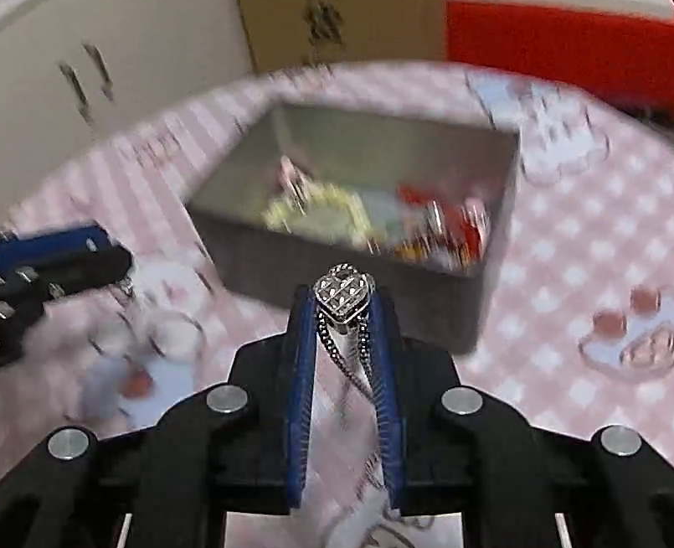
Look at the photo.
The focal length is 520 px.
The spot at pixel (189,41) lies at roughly 102.5 cm from the camera.
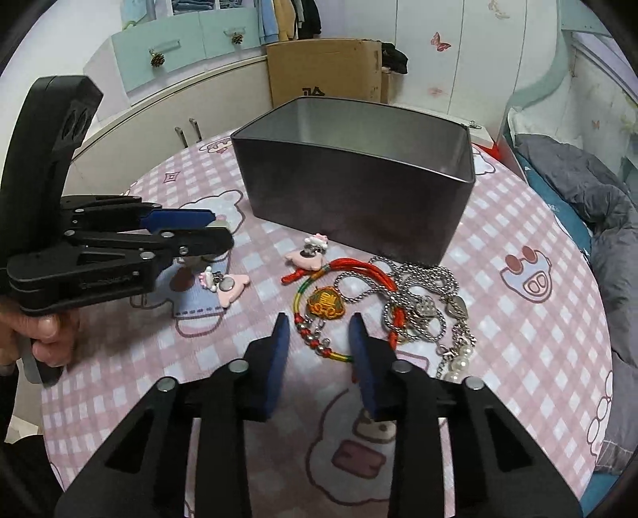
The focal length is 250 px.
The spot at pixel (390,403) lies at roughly 6.4 cm from the camera.
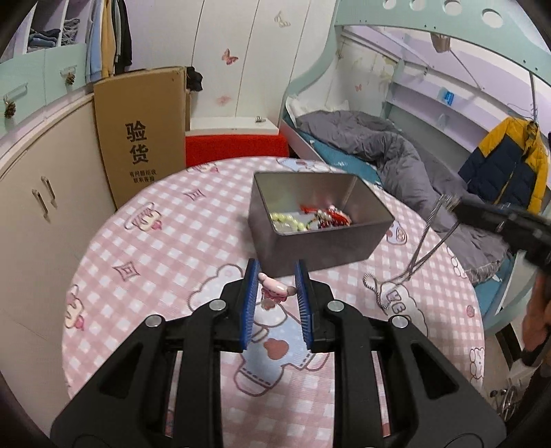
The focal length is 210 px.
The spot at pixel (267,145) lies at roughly 146.4 cm from the camera.
